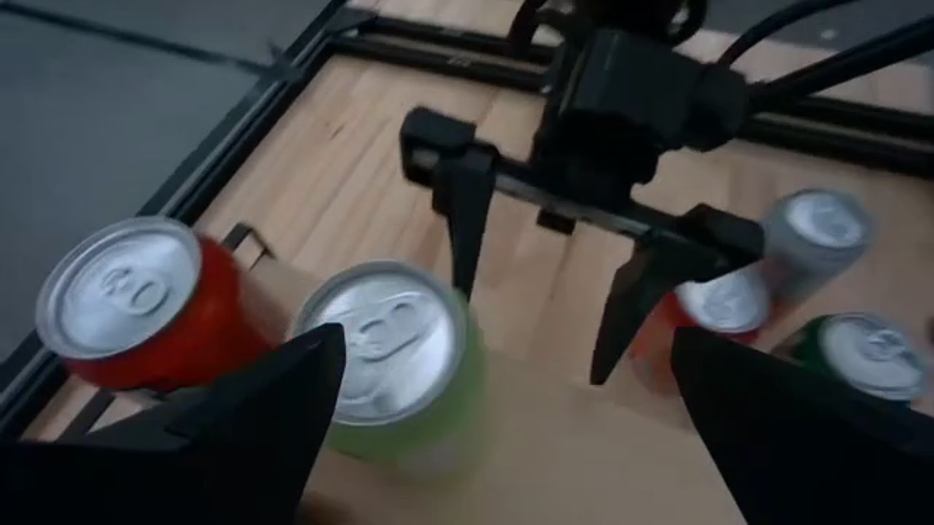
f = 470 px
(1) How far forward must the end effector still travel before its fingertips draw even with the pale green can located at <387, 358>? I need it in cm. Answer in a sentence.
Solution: The axial distance from the jaws to the pale green can located at <387, 358> is 2.4 cm.
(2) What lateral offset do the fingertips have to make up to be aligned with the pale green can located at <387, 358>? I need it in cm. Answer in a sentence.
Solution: Measured left/right from the fingertips, the pale green can located at <387, 358> sits 3.4 cm left.
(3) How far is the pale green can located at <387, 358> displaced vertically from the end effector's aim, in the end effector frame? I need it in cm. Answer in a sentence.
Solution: The gripper-frame vertical offset from the gripper line to the pale green can located at <387, 358> comes out to 1.7 cm down.
